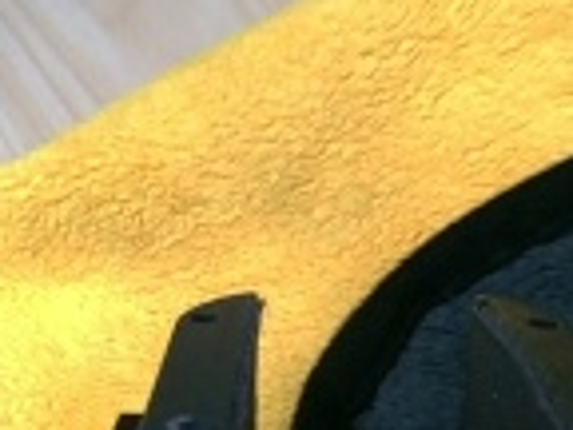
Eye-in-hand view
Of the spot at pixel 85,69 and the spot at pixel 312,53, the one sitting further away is the spot at pixel 85,69.
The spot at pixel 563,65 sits 16 centimetres from the camera.
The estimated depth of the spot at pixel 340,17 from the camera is 16 centimetres.
